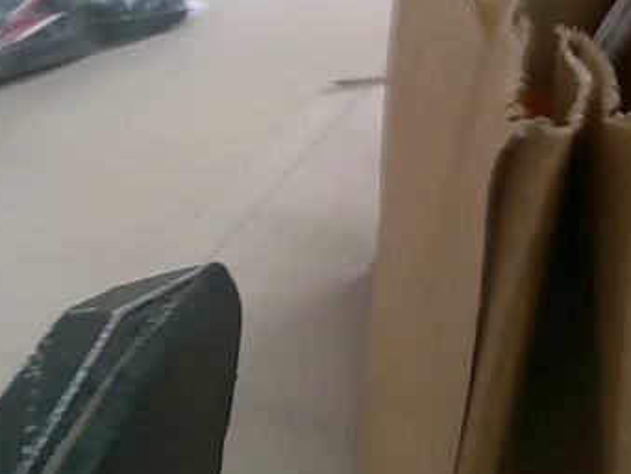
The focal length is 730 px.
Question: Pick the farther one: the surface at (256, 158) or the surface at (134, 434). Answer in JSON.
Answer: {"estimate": "surface at (256, 158)"}

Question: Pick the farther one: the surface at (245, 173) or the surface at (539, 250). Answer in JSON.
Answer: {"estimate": "surface at (245, 173)"}

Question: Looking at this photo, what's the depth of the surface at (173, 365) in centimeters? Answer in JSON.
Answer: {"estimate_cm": 7.4}

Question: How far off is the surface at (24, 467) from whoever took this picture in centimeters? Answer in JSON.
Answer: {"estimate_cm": 5.9}

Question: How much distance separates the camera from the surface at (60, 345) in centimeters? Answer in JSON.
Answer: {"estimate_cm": 7.1}

